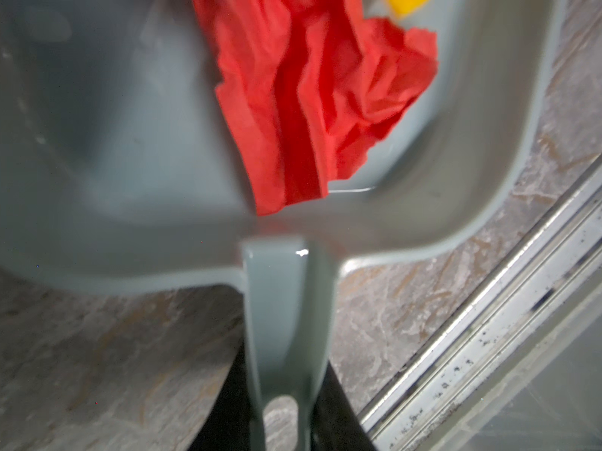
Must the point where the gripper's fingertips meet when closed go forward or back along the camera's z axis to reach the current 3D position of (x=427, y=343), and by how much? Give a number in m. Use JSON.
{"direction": "forward", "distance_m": 0.035}

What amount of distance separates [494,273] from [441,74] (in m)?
0.092

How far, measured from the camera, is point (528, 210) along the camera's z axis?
11.3 centimetres

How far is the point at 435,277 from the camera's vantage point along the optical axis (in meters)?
0.113

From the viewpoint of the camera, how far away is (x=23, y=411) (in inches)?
3.14

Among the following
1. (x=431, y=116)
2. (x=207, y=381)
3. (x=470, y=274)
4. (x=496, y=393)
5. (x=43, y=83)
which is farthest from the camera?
(x=496, y=393)

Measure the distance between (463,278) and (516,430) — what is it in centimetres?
14.9

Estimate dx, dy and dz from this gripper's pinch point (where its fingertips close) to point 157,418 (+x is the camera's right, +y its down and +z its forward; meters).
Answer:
(-0.048, 0.024, 0.001)

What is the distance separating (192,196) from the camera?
2.59 inches

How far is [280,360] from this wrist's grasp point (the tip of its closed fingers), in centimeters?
2.8

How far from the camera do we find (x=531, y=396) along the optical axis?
0.574ft

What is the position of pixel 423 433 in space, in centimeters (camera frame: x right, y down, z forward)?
(7.2, 11.5, 16.2)

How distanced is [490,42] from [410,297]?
87 mm

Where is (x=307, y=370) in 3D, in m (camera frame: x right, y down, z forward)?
(0.001, 0.037, 0.071)

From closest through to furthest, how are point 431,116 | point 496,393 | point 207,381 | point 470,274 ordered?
1. point 431,116
2. point 207,381
3. point 470,274
4. point 496,393

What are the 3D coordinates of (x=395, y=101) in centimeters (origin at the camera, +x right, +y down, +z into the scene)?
(2.4, -2.9, 6.4)

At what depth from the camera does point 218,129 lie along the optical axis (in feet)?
0.203

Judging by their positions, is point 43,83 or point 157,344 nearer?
point 43,83

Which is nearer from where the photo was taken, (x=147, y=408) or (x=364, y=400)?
(x=147, y=408)

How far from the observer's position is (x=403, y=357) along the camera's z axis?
0.129 metres

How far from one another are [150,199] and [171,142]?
1.5 cm

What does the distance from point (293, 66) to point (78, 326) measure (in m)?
0.093

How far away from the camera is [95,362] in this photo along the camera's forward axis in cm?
8.0

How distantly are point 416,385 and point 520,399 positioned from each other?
0.085 m

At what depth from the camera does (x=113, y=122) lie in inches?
2.20

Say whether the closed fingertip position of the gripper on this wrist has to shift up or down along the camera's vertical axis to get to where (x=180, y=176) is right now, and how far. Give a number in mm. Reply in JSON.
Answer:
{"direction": "up", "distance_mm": 58}

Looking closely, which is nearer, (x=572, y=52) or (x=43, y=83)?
(x=43, y=83)
